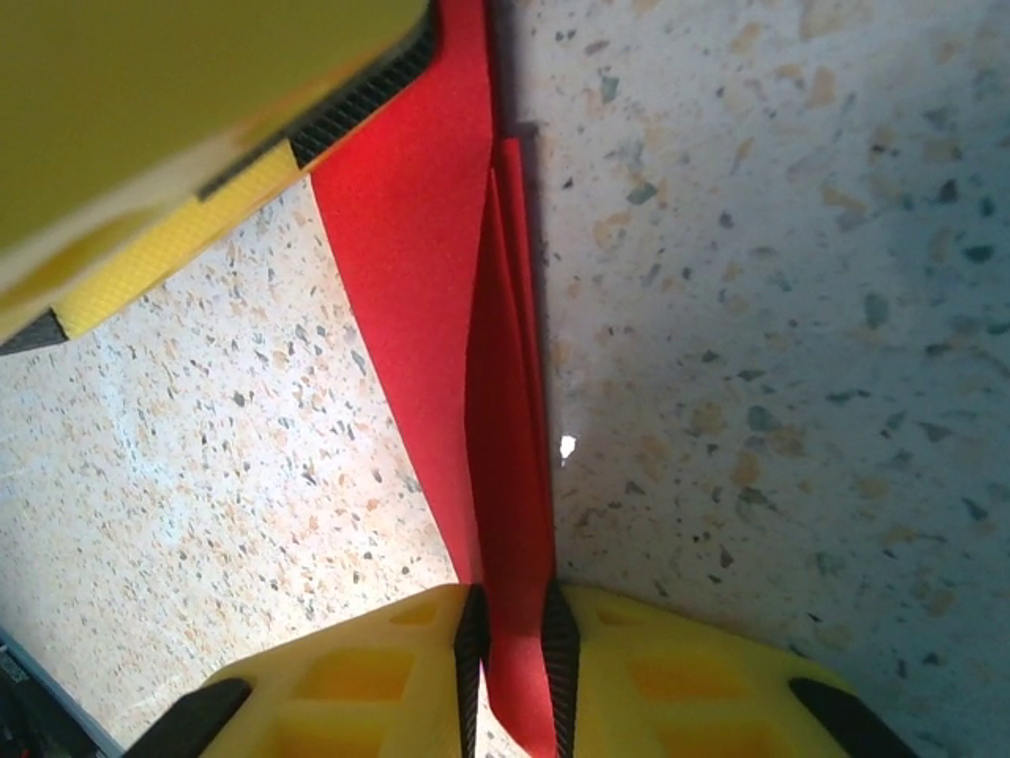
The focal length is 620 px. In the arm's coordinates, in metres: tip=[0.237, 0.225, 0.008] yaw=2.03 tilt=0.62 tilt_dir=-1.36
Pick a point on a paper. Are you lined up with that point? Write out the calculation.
Paper: pixel (508, 411)
Going straight down, the gripper lands at: (519, 611)
Offset right in the picture ~ -0.002 m
Offset up in the picture ~ 0.032 m
Picture right, in the arm's axes = (cos(yaw), sin(yaw)) = (cos(2.03), sin(2.03)) = (-0.443, 0.896)
Picture up, in the arm's axes = (-sin(yaw), cos(yaw)) = (-0.896, -0.443)
Move = offset right * picture right + offset up * picture up = -0.002 * (-0.443, 0.896) + 0.032 * (-0.896, -0.443) = (-0.028, -0.016) m
Target = tip + move = (0.237, 0.225) + (-0.028, -0.016) = (0.209, 0.209) m
Length of the move = sqrt((-0.028)**2 + (-0.016)**2) = 0.032 m
Lined up (within 0.02 m)? 0.032 >= 0.02, so no
